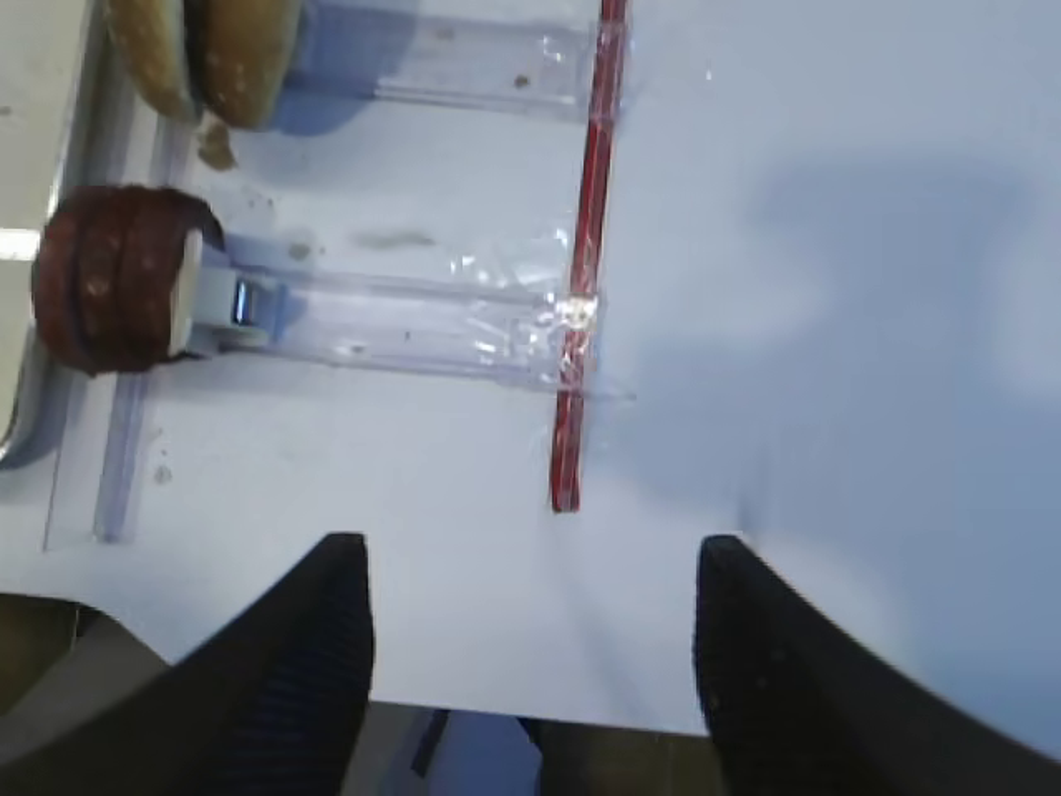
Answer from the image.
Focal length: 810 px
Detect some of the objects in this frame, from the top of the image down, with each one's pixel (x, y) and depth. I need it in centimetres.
bread bun: [150, 37]; 24.2 cm
red stick: [612, 42]; 32.1 cm
bread bun: [244, 50]; 24.9 cm
clear plastic strip: [345, 50]; 32.2 cm
brown round object: [155, 244]; 25.6 cm
metal tray: [15, 244]; 31.4 cm
brown round object: [101, 246]; 25.3 cm
brown round object: [60, 325]; 25.5 cm
clear plastic strip: [513, 337]; 31.0 cm
clear plastic strip: [126, 420]; 30.9 cm

